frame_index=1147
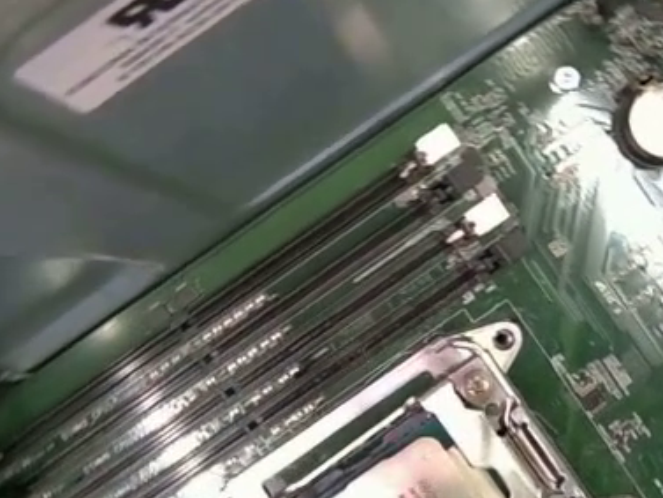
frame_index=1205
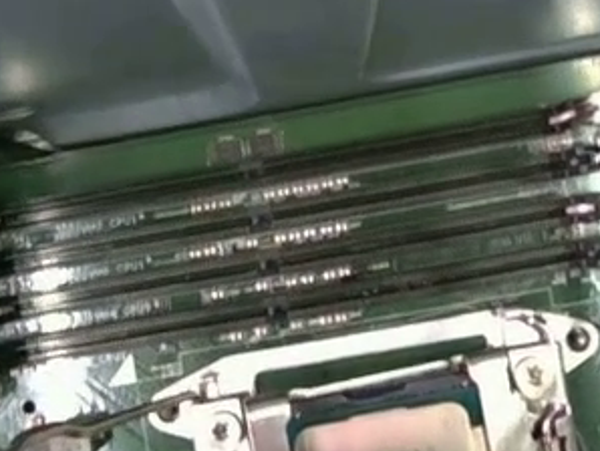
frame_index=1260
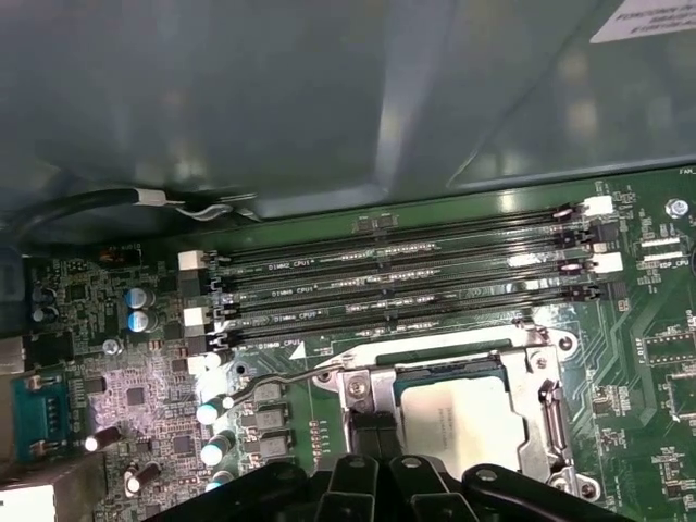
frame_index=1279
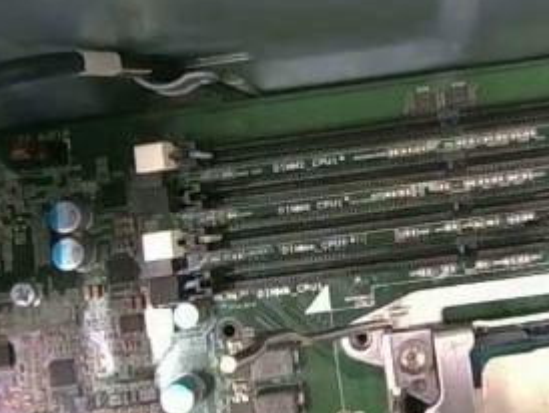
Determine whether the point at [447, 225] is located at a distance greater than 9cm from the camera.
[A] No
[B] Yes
[B]
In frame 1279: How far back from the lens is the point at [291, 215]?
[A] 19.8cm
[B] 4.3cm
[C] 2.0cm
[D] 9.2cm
[A]
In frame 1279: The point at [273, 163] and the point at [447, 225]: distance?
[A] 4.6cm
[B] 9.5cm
[A]
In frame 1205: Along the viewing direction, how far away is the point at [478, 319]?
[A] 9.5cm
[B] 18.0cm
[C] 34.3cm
[B]
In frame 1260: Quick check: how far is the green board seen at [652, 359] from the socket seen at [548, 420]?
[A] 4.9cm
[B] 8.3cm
[A]
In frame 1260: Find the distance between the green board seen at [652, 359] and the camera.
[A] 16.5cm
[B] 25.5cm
[A]
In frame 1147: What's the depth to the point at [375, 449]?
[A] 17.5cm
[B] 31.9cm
[A]
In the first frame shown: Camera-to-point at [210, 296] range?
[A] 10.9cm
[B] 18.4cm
[B]
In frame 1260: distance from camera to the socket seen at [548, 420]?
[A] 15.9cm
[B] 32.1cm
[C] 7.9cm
[A]
